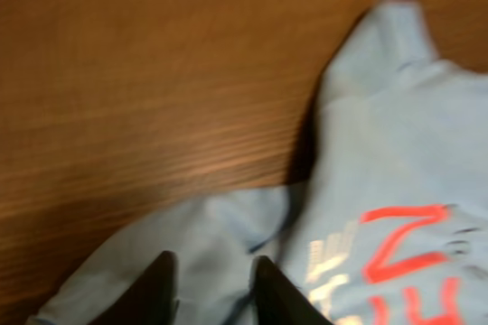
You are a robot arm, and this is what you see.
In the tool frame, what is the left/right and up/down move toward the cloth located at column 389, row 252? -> right: 9.9 cm and down: 4.6 cm
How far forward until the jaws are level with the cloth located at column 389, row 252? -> 5.5 cm
